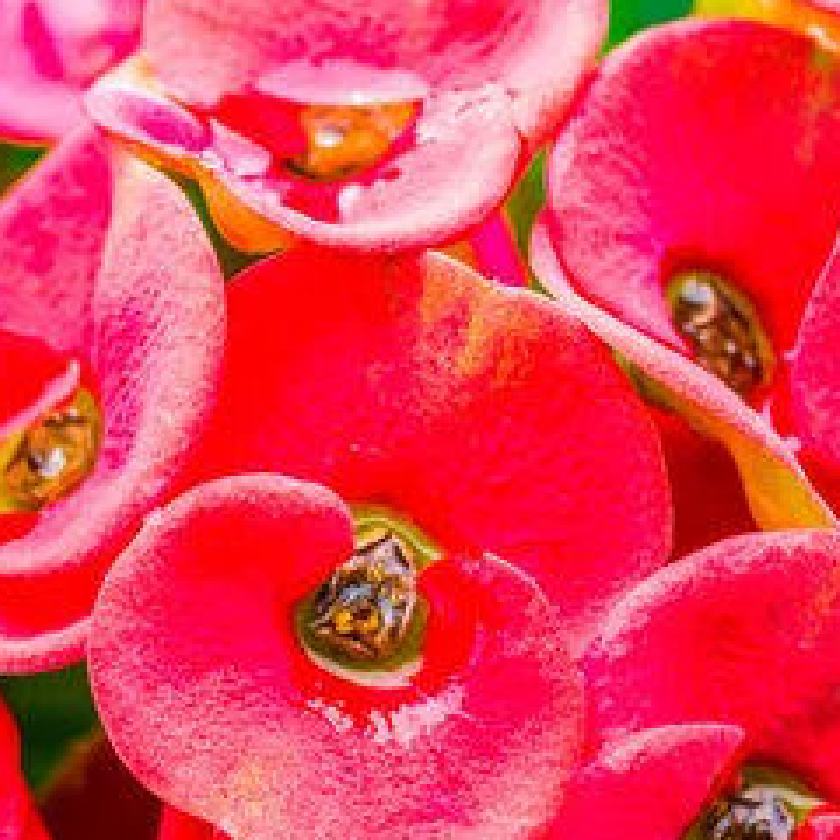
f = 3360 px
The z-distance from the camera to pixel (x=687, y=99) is 5.9 inches.
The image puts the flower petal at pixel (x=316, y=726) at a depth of 5.4 inches.
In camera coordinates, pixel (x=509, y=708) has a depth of 5.4 inches.
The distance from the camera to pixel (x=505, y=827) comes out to 5.3 inches.
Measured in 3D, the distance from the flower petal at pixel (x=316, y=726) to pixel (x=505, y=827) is 0.4 inches.
